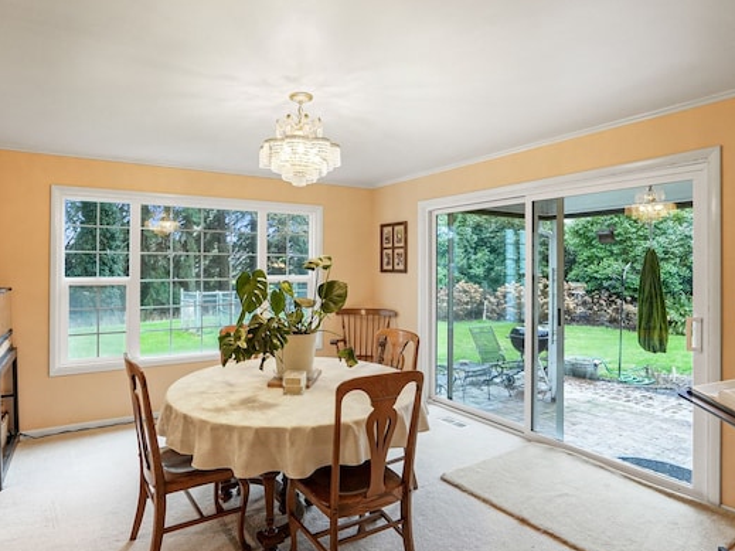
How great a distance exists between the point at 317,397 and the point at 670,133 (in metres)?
2.73

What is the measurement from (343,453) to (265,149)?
166 cm

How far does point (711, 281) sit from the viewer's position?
2.82 m

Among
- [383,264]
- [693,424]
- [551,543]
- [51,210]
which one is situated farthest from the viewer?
[383,264]

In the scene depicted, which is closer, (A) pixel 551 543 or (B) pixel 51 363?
(A) pixel 551 543

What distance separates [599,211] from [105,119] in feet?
11.7

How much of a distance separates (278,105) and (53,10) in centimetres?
127

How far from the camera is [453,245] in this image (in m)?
4.74

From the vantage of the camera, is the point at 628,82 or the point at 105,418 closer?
the point at 628,82

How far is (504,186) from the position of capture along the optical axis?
3989 millimetres

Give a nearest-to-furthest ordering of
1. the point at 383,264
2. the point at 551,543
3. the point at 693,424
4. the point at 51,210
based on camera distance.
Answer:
1. the point at 551,543
2. the point at 693,424
3. the point at 51,210
4. the point at 383,264

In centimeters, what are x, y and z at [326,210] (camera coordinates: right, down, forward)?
(-48, -75, 518)

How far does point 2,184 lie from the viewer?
347cm

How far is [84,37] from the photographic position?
1887 mm

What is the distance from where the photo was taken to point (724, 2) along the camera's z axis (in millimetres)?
1791

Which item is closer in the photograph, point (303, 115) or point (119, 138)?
point (303, 115)

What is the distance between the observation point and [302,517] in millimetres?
2513

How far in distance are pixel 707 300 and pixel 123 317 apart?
447cm

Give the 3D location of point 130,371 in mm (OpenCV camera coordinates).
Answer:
(-1110, 452, 2054)

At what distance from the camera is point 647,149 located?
10.1 feet

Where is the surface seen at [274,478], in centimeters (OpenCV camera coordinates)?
(-48, 102, 226)

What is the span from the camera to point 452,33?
1953 mm

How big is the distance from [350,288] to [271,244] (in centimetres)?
110
